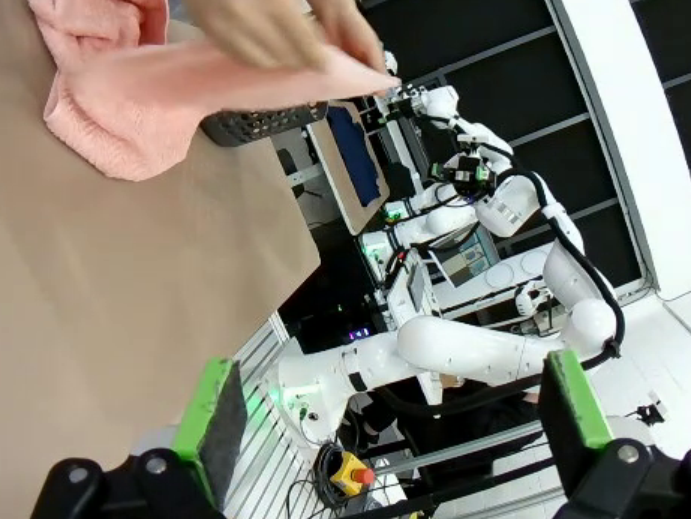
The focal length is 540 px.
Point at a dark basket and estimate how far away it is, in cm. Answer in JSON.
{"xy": [228, 128], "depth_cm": 93.9}
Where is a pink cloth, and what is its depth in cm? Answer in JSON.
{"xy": [132, 95], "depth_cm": 58.0}
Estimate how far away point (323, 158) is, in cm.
208.7
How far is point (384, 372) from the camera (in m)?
1.08
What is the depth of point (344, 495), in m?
1.15
